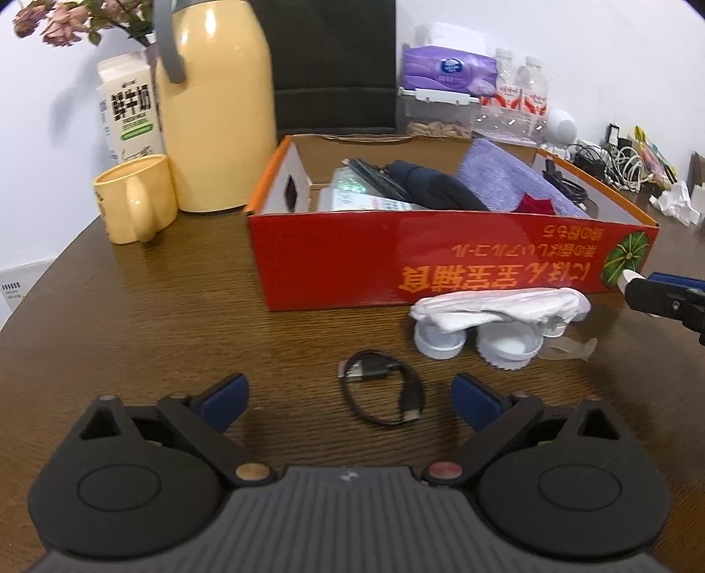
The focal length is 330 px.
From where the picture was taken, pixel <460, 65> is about 35.5 centimetres away.
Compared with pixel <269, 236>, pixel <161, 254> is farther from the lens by 10.6 centimetres.
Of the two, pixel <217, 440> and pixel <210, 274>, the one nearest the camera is pixel <217, 440>.
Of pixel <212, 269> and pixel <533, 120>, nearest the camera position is pixel <212, 269>.
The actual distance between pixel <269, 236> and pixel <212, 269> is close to 10.7 centimetres.
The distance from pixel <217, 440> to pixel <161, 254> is 26.9 centimetres.
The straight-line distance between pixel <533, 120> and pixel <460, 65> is 23.3 centimetres.
